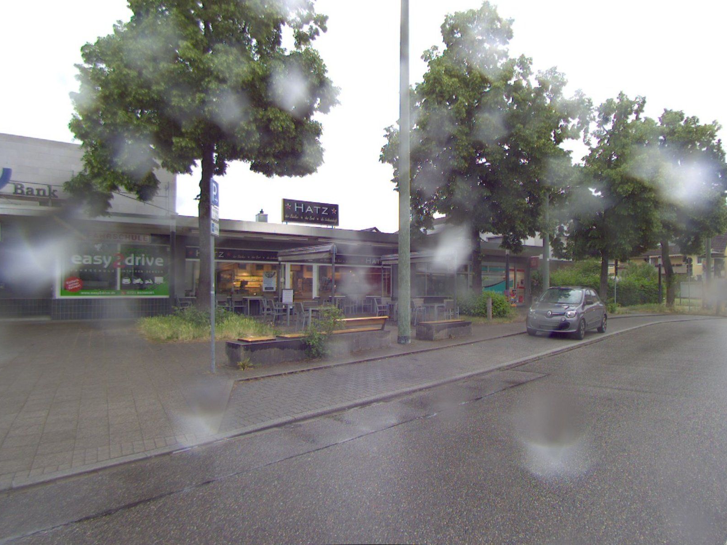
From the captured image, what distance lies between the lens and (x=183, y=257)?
19054mm

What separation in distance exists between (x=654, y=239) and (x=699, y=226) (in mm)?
5563

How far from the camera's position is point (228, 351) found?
8.31 m

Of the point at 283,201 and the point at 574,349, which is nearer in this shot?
the point at 574,349

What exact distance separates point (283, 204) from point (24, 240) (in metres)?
9.92

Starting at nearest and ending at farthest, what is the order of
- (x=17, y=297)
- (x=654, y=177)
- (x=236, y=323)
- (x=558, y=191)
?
(x=236, y=323) → (x=17, y=297) → (x=654, y=177) → (x=558, y=191)

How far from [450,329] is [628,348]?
4483 mm

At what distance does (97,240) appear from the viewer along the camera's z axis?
788 inches

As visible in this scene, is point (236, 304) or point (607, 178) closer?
point (236, 304)

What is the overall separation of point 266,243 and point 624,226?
59.1 ft

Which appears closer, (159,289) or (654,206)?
(159,289)

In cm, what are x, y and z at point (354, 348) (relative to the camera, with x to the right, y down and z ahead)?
(-19, 164, 1004)

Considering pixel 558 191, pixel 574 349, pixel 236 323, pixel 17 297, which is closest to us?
pixel 574 349

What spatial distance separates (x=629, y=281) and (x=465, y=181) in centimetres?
2250

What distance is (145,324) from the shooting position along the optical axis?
12830mm

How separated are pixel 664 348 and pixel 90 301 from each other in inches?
742

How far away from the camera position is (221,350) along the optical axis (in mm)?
8470

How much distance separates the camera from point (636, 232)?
27.7 m

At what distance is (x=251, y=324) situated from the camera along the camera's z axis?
44.5 feet

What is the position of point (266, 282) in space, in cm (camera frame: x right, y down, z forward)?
(-451, 47, 2093)

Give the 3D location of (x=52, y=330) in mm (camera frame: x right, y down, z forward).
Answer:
(-8941, 1596, 13104)

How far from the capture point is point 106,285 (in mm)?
17611

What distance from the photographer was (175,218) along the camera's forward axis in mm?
17474
